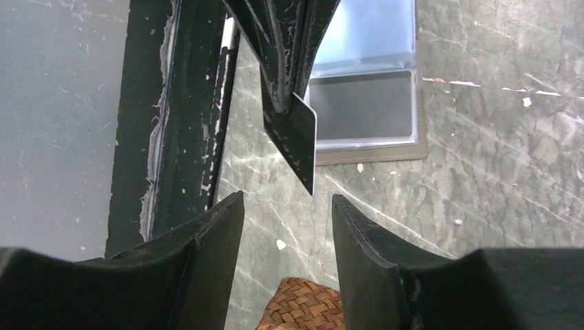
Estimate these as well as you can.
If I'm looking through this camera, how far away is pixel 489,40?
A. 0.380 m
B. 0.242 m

B

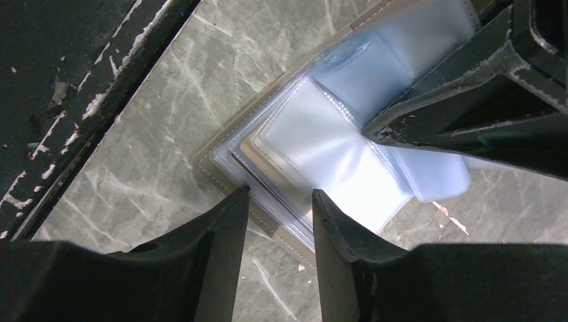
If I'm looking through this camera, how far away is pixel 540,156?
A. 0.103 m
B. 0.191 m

A

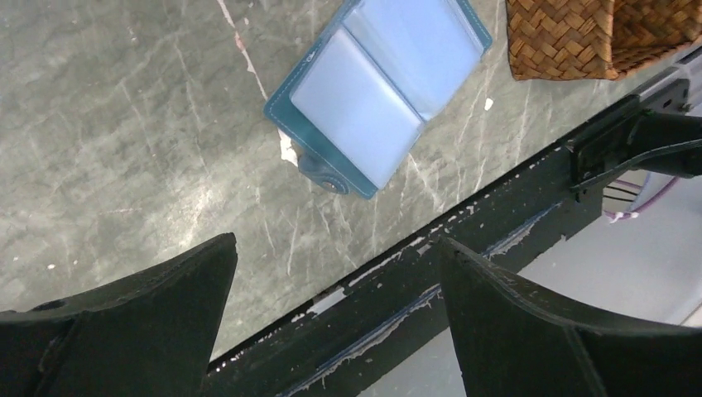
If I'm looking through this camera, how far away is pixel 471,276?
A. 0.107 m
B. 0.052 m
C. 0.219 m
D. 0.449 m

A

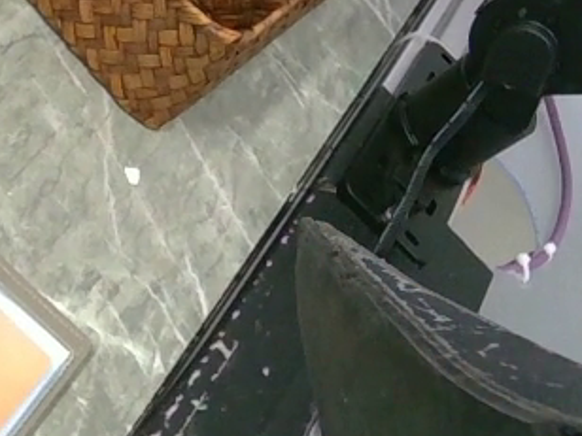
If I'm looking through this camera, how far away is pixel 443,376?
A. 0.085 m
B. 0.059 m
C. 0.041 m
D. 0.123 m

A

